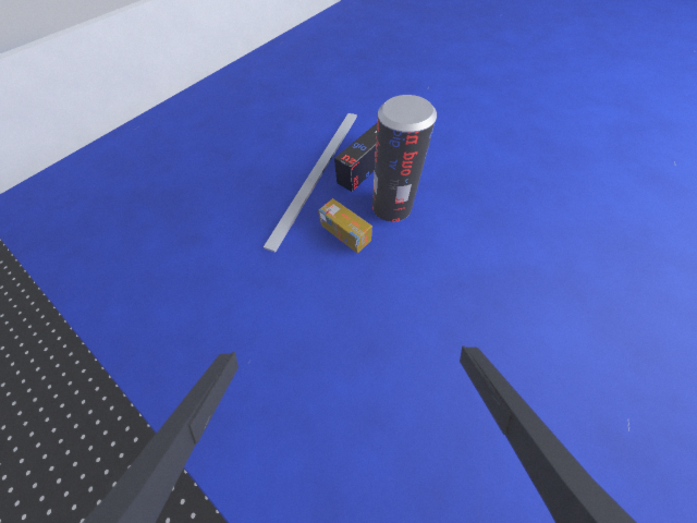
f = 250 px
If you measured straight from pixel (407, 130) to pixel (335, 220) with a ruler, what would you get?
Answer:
Approx. 12 cm
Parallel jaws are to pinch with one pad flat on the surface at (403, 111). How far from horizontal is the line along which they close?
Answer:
Approx. 90°
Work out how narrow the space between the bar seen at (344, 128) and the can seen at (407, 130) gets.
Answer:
Approx. 9 cm
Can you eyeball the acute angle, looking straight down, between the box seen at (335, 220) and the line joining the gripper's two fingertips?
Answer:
Approx. 45°
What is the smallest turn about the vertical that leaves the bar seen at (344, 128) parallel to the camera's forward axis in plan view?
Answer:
Approx. 26°
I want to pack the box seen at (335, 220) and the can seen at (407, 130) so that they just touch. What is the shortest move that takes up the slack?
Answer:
Approx. 3 cm
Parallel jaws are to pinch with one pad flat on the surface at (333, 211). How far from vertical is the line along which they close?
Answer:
Approx. 1°
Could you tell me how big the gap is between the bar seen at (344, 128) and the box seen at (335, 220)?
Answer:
Approx. 4 cm
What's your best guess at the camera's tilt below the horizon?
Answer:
Approx. 61°
